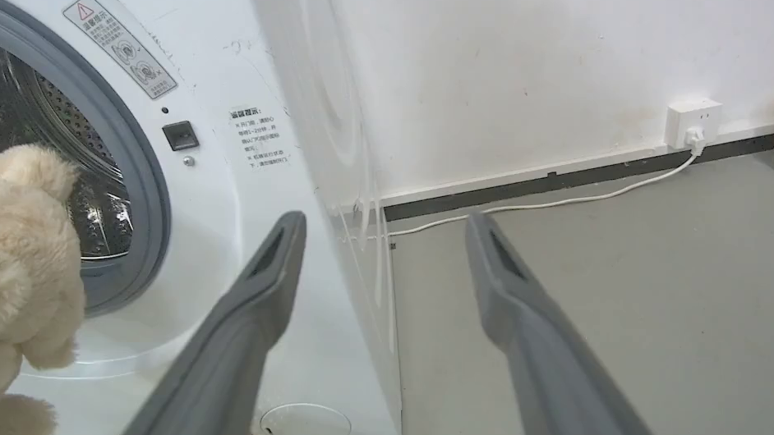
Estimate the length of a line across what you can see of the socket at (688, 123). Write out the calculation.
Physical size ≈ 11.1 cm
Edges: (666, 123), (719, 123)
Apparent size = 719 - 666 = 53 px
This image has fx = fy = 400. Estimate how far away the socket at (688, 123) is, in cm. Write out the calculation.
Distance = focal length · physical size / apparent size = 400 · 11.1 / 53 = 83.8 cm
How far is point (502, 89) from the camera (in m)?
0.836
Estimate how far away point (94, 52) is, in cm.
28.9
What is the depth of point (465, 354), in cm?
65.7
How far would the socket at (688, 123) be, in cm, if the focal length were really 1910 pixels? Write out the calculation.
Distance = focal length · physical size / apparent size = 1910 · 11.1 / 53 = 400.0 cm
